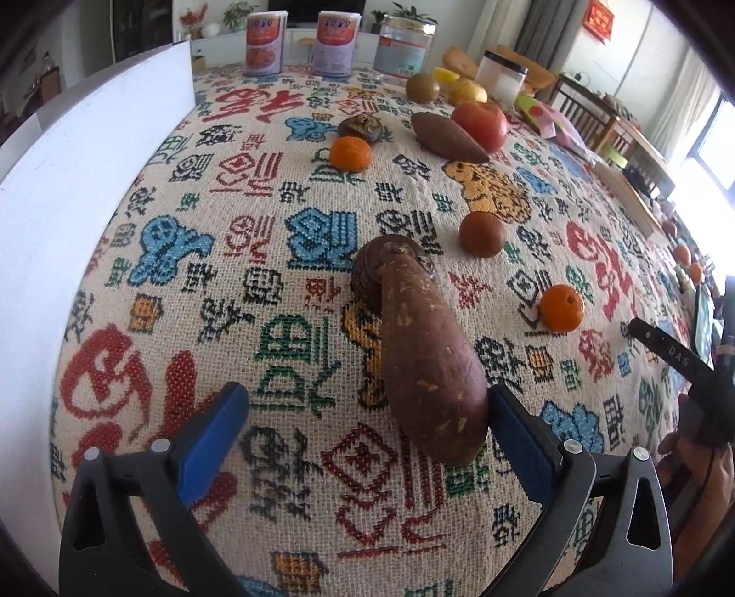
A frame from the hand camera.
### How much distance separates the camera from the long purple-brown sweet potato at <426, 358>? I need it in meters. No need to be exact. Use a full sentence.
The camera is separated from the long purple-brown sweet potato at <426, 358> by 0.09 m.

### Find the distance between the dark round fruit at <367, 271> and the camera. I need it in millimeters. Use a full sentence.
From the lens, the dark round fruit at <367, 271> is about 133 mm away.

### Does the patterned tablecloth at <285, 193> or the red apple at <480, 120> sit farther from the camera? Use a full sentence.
Of the patterned tablecloth at <285, 193> and the red apple at <480, 120>, the more distant from the viewpoint is the red apple.

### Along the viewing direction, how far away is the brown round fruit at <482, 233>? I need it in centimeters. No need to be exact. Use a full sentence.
The z-distance from the camera to the brown round fruit at <482, 233> is 16 cm.

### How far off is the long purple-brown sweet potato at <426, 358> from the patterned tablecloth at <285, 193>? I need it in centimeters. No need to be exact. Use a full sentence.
The estimated distance from the long purple-brown sweet potato at <426, 358> to the patterned tablecloth at <285, 193> is 15 cm.

